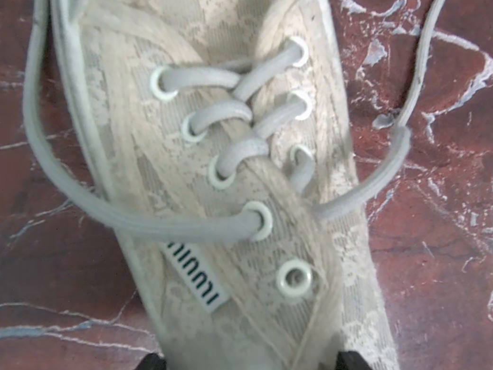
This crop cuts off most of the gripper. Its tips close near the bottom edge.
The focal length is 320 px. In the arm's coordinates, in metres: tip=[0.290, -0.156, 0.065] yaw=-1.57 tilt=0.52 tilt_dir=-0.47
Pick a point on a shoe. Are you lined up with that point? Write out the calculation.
Shoe: pixel (229, 200)
Going straight down, the gripper lands at: (249, 364)
Gap right in the image ≈ -0.008 m
Gap up in the image ≈ 0.046 m
Image right, in the arm's axes = (cos(yaw), sin(yaw)) = (cos(-1.57), sin(-1.57)) = (0.001, -1.000)
Image up, in the arm's axes = (-sin(yaw), cos(yaw)) = (1.000, 0.001)
Move = gap right × image right + gap up × image up = -0.008 × (0.001, -1.000) + 0.046 × (1.000, 0.001) = (0.046, 0.008) m
New position = tip + move = (0.290, -0.156) + (0.046, 0.008) = (0.336, -0.148) m
Distance to move = √(0.046² + 0.008²) = 0.047 m
Lined up (within 0.02 m)? 0.047 ≥ 0.02, so no
